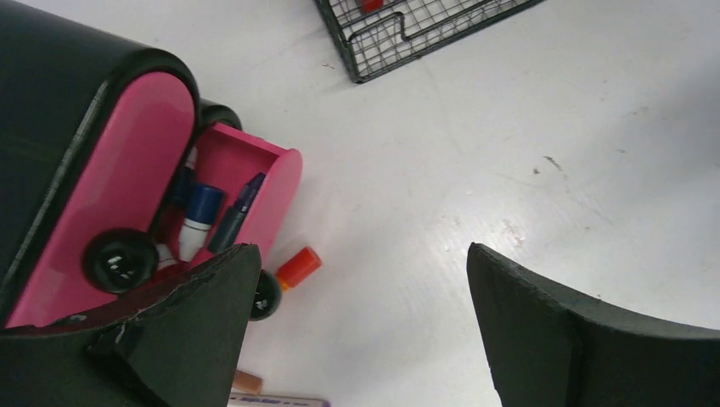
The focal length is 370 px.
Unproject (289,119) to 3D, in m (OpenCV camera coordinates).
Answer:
(-0.070, -0.080, 0.338)

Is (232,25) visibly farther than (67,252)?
Yes

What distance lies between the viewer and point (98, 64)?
151mm

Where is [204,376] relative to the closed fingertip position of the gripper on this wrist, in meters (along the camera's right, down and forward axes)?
(-0.043, 0.028, -0.049)

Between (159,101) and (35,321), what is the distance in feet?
0.343

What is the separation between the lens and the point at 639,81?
0.311m

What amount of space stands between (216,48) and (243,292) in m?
0.311

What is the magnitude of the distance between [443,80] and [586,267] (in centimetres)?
19.6

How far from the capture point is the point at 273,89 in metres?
0.346

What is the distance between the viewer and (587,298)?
90 mm

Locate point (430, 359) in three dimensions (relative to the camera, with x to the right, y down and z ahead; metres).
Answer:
(0.051, 0.121, 0.289)

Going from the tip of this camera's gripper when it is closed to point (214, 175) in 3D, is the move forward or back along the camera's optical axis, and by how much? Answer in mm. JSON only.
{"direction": "forward", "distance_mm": 97}

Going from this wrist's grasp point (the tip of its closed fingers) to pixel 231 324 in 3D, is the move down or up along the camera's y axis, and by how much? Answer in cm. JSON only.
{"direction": "down", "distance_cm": 2.0}

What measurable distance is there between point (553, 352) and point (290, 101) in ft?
1.024

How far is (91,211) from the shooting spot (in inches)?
6.07

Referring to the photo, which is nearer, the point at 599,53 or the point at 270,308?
the point at 270,308

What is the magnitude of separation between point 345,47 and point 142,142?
21.2 centimetres

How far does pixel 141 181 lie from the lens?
0.173 metres

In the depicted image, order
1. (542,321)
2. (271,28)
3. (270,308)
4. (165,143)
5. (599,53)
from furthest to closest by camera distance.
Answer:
1. (271,28)
2. (599,53)
3. (270,308)
4. (165,143)
5. (542,321)

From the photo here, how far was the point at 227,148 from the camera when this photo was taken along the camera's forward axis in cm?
24.4

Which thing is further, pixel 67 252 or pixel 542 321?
pixel 67 252

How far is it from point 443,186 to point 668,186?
0.179m

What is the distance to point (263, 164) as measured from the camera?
24.2 centimetres

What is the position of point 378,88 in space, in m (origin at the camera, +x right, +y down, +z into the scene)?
(0.012, -0.107, 0.335)

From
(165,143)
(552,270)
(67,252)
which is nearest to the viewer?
(67,252)

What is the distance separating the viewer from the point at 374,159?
32.3 centimetres

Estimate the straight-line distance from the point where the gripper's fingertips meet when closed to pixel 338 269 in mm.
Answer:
165
